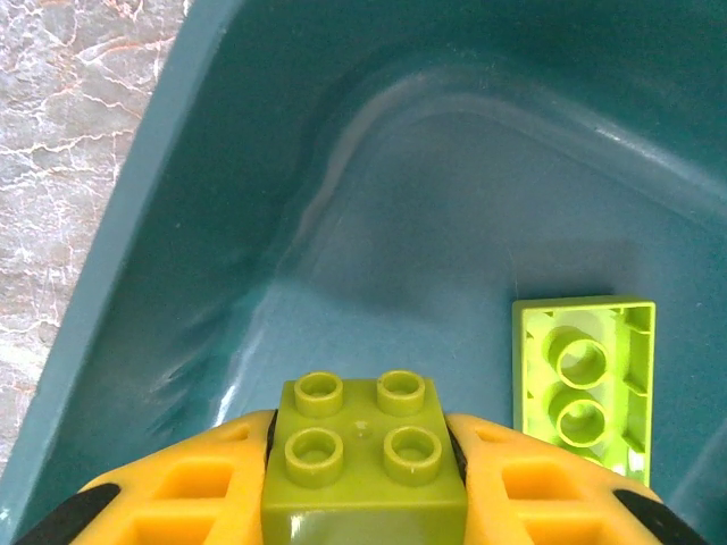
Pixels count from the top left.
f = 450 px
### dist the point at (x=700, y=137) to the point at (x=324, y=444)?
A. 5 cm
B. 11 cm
B

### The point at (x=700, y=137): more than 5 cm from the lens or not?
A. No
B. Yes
B

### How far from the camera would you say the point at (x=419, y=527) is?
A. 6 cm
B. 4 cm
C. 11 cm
A

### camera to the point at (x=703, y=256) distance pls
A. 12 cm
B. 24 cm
A

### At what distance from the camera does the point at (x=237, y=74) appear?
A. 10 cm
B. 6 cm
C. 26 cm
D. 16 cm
B

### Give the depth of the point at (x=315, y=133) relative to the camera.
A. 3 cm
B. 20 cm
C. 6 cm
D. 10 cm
D

